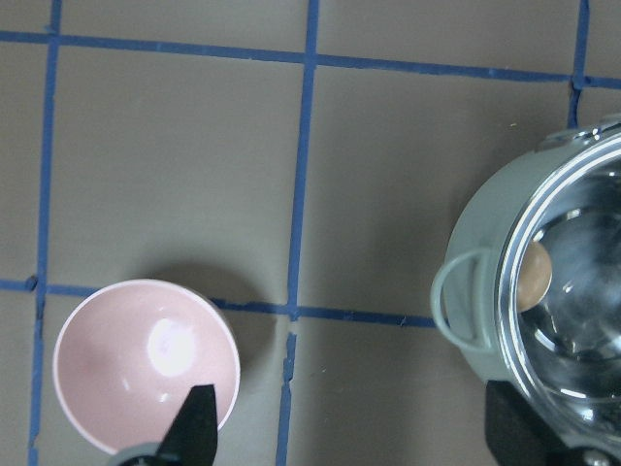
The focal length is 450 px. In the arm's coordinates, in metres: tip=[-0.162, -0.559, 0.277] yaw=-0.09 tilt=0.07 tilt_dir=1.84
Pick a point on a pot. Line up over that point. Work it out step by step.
Pot: at (518, 342)
Where the gripper would land: (333, 281)
Error right in the picture ≈ 0.117 m
Error up in the picture ≈ -0.020 m
Picture right, in the arm's axes = (cos(yaw), sin(yaw)) = (cos(-0.09), sin(-0.09)) = (0.996, -0.090)
Picture up, in the arm's axes = (-sin(yaw), cos(yaw)) = (0.090, 0.996)
Move = error right * picture right + error up * picture up = 0.117 * (0.996, -0.090) + (-0.020) * (0.090, 0.996) = (0.115, -0.030) m
New position = tip + move = (-0.162, -0.559) + (0.115, -0.030) = (-0.047, -0.589) m
Length of the move = sqrt(0.115^2 + (-0.030)^2) = 0.119 m
Lined up before the move (within 0.02 m)? 0.119 >= 0.02, so no
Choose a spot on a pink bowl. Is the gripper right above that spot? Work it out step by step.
Pink bowl: at (143, 340)
Where the gripper would land: (333, 281)
Error right in the picture ≈ -0.181 m
Error up in the picture ≈ -0.052 m
Picture right, in the arm's axes = (cos(yaw), sin(yaw)) = (cos(-0.09), sin(-0.09)) = (0.996, -0.090)
Picture up, in the arm's axes = (-sin(yaw), cos(yaw)) = (0.090, 0.996)
Move = error right * picture right + error up * picture up = -0.181 * (0.996, -0.090) + (-0.052) * (0.090, 0.996) = (-0.185, -0.036) m
New position = tip + move = (-0.162, -0.559) + (-0.185, -0.036) = (-0.347, -0.595) m
Length of the move = sqrt((-0.185)^2 + (-0.036)^2) = 0.188 m
Lined up (within 0.02 m)? 0.188 >= 0.02, so no
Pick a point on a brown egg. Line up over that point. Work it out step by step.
Brown egg: at (536, 271)
Where the gripper would land: (333, 281)
Error right in the picture ≈ 0.160 m
Error up in the picture ≈ 0.018 m
Picture right, in the arm's axes = (cos(yaw), sin(yaw)) = (cos(-0.09), sin(-0.09)) = (0.996, -0.090)
Picture up, in the arm's axes = (-sin(yaw), cos(yaw)) = (0.090, 0.996)
Move = error right * picture right + error up * picture up = 0.160 * (0.996, -0.090) + 0.018 * (0.090, 0.996) = (0.161, 0.004) m
New position = tip + move = (-0.162, -0.559) + (0.161, 0.004) = (-0.001, -0.555) m
Length of the move = sqrt(0.161^2 + 0.004^2) = 0.161 m
Lined up before the move (within 0.02 m)? 0.161 >= 0.02, so no
